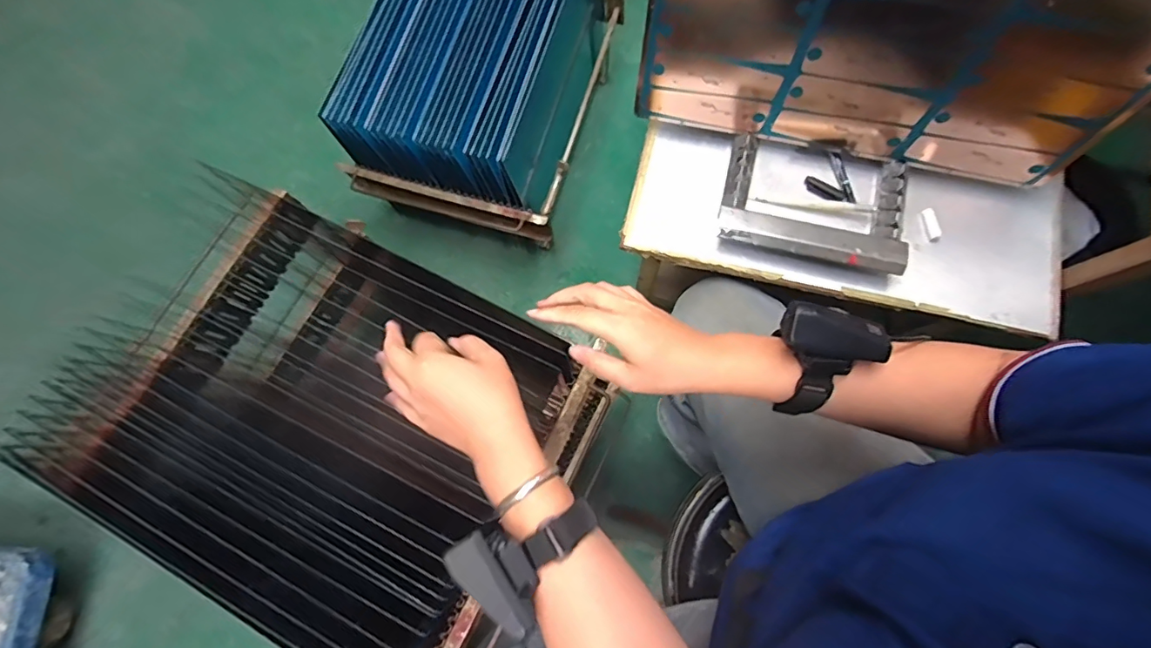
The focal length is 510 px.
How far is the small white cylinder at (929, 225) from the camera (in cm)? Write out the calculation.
Edges: (924, 208), (936, 241)
Physical size ≈ 3.9 cm
Size in the image = √((936 − 924)² + (241 − 208)²) = 35 px
Distance = focal length × physical size ÷ size in the image = 510 × 3.9 ÷ 35 = 56.8 cm
